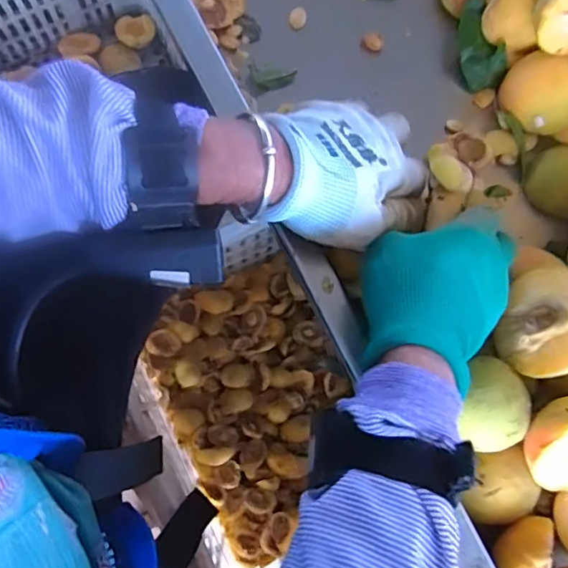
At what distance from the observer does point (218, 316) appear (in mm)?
644

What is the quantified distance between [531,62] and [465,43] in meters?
0.050

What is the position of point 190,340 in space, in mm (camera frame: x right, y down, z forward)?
(-108, 65, 622)

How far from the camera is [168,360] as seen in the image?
0.610m

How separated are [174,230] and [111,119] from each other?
6.4cm

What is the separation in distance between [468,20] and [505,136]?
3.65 inches

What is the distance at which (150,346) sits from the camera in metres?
0.600

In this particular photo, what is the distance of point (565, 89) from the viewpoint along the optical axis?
0.391 metres

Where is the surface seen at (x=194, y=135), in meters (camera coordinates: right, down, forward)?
(-0.045, -0.074, 0.274)

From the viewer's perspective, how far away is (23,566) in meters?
0.211

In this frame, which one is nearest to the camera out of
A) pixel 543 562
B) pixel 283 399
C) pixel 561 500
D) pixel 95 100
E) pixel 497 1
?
pixel 95 100

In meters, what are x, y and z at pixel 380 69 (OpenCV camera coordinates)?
(0.077, -0.172, 0.449)

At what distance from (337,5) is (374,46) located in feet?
0.160

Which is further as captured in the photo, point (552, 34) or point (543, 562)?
point (552, 34)

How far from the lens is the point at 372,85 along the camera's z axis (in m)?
0.451

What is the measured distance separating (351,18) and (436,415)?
1.100ft

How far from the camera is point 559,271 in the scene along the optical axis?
1.117 ft

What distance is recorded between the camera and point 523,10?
1.317 feet

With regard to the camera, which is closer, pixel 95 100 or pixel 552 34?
pixel 95 100

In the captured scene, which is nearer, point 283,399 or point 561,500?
point 561,500

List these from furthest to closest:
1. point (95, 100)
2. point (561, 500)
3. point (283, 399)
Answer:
1. point (283, 399)
2. point (561, 500)
3. point (95, 100)

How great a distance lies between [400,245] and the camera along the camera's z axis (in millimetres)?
313

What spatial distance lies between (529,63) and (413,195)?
15.2 centimetres
